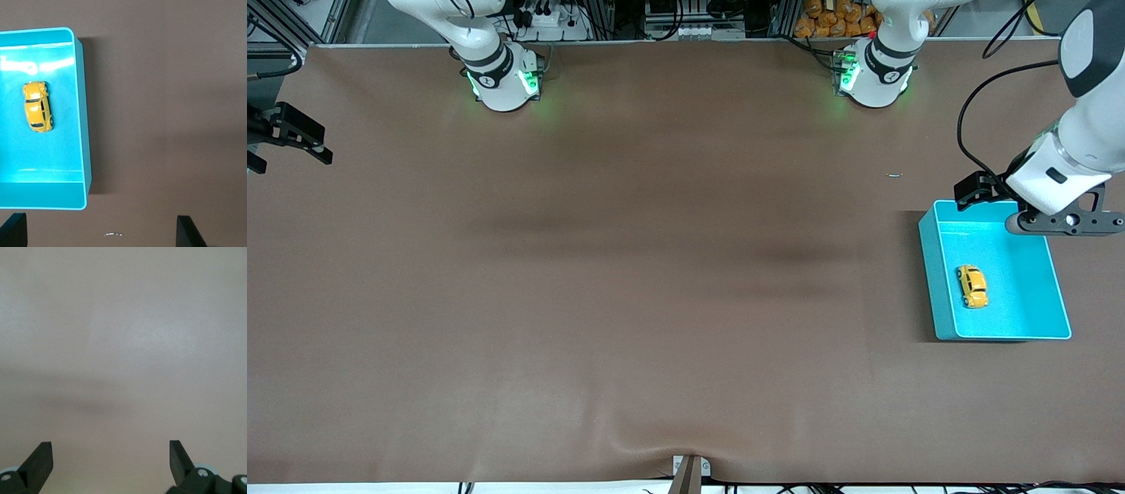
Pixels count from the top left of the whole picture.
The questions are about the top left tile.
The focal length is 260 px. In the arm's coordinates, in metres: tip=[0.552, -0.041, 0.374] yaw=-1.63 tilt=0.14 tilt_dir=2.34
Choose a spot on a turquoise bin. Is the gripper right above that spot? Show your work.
Turquoise bin: at (19, 118)
Spot straight below the gripper: (130, 128)
Error right in the picture: about -0.238 m
Error up in the picture: about 0.026 m
Picture right, in the arm's axes = (cos(yaw), sin(yaw)) = (cos(-1.63), sin(-1.63)) = (-0.059, -0.998)
Picture up, in the arm's axes = (-sin(yaw), cos(yaw)) = (0.998, -0.059)
Move = error right * picture right + error up * picture up = -0.238 * (-0.059, -0.998) + 0.026 * (0.998, -0.059) = (0.040, 0.236) m
Target = tip + move = (0.552, -0.041) + (0.040, 0.236) = (0.592, 0.195) m
Distance to move = sqrt(0.040^2 + 0.236^2) = 0.239 m
Lined up (within 0.02 m)? 0.239 >= 0.02, so no
